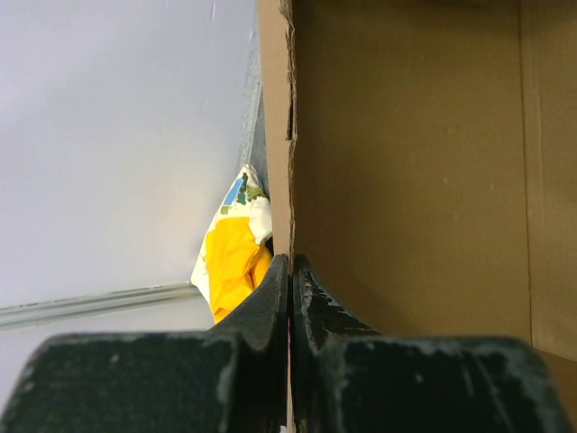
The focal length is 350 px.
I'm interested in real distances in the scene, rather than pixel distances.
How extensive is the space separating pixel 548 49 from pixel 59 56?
576 mm

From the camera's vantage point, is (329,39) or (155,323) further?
(155,323)

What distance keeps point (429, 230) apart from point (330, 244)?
2.47 inches

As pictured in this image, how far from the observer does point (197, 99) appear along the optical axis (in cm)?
60.3

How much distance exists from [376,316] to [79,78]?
55.0 centimetres

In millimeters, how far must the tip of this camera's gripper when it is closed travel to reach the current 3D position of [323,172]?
57

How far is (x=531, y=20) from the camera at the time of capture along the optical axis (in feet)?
0.706

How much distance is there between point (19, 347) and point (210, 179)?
46.9cm

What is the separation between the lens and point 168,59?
0.550 m

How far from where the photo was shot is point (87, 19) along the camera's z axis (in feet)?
1.582

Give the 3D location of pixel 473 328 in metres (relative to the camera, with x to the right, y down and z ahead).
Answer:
(0.112, 0.070, 0.217)

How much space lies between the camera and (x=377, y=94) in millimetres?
193

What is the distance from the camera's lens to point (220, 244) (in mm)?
639

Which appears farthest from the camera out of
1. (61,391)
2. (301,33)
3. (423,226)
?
(423,226)

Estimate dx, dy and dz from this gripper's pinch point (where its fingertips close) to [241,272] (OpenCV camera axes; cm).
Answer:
(-8.2, 7.2, 41.3)

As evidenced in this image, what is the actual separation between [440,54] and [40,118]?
0.570 meters

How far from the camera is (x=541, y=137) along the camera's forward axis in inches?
8.66

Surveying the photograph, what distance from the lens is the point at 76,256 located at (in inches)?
26.53

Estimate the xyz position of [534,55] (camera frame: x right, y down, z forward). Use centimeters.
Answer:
(15.0, -10.0, 21.7)

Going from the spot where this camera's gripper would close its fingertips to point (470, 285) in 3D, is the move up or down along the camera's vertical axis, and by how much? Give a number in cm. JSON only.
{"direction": "down", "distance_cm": 2.4}

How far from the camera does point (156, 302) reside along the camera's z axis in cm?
79.2

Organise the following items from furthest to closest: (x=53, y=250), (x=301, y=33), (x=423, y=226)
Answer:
(x=53, y=250)
(x=423, y=226)
(x=301, y=33)

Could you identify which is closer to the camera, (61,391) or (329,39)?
(61,391)

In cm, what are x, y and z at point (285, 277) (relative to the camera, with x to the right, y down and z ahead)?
(-0.3, 2.0, 11.5)

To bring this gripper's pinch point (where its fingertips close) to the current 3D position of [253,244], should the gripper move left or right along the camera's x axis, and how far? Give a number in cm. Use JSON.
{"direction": "left", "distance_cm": 6.2}

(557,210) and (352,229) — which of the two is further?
(557,210)

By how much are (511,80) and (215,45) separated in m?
0.475
